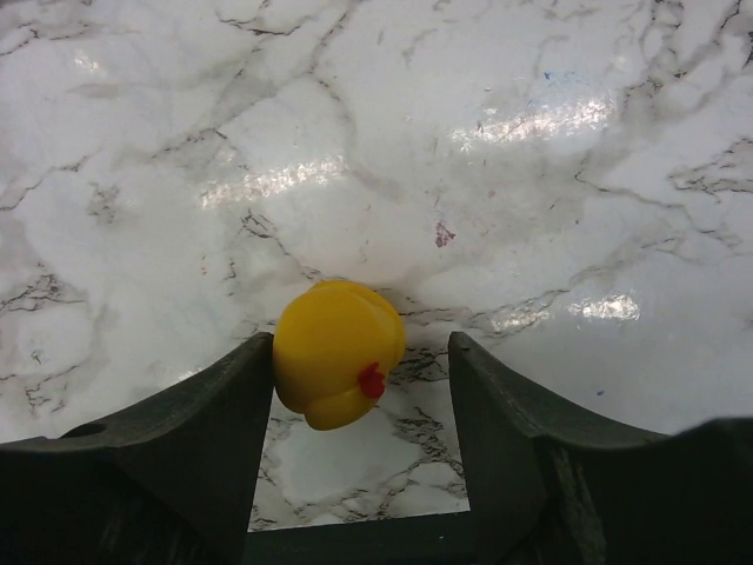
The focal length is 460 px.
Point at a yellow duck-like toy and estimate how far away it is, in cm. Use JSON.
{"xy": [338, 346], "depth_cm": 13.2}
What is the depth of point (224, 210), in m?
0.173
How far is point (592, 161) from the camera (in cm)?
16.0
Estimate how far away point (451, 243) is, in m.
0.168
